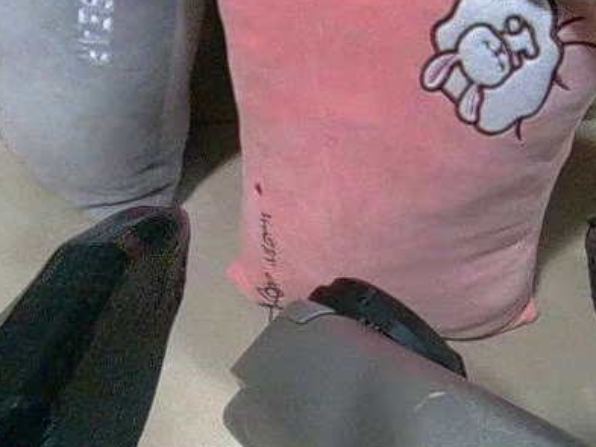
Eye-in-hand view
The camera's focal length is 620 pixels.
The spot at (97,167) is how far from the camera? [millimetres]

537 millimetres

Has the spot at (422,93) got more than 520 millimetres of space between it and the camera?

no

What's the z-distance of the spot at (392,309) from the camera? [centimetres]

25.9 centimetres

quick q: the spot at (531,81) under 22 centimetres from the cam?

no

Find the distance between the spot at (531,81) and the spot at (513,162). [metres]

0.060 metres

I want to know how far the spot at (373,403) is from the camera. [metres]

0.190 metres

